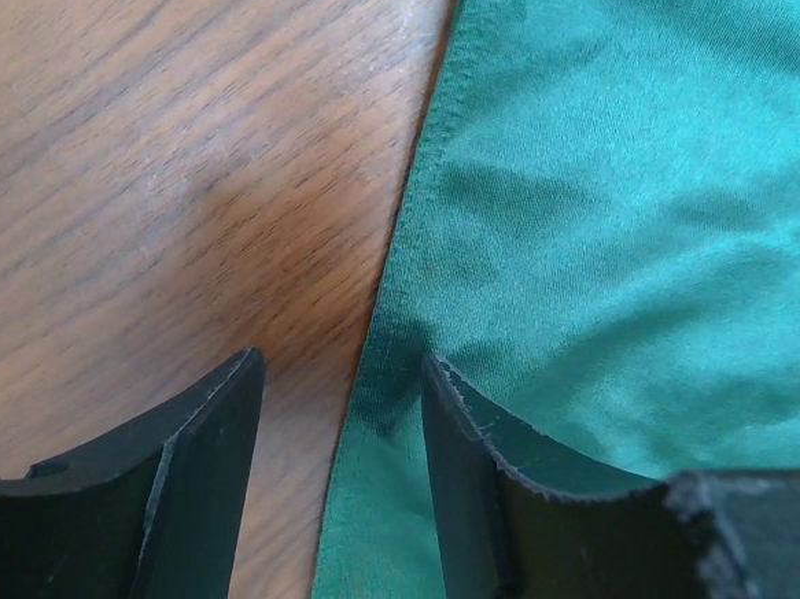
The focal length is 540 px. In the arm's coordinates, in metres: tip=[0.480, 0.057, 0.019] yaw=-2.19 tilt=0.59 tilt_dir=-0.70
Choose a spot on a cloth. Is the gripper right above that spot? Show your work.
Cloth: at (597, 241)
Where the gripper would land: (340, 355)
Offset right in the picture: about 0.074 m
Offset up in the picture: about 0.033 m
Picture right, in the arm's axes = (cos(yaw), sin(yaw)) = (cos(-2.19), sin(-2.19)) = (-0.580, -0.814)
Picture up, in the arm's axes = (-sin(yaw), cos(yaw)) = (0.814, -0.580)
Move = offset right * picture right + offset up * picture up = 0.074 * (-0.580, -0.814) + 0.033 * (0.814, -0.580) = (-0.016, -0.079) m
Goal = tip + move = (0.480, 0.057) + (-0.016, -0.079) = (0.464, -0.022) m
Distance to move = sqrt((-0.016)^2 + (-0.079)^2) = 0.081 m
Lined up (within 0.02 m)? 0.081 >= 0.02, so no
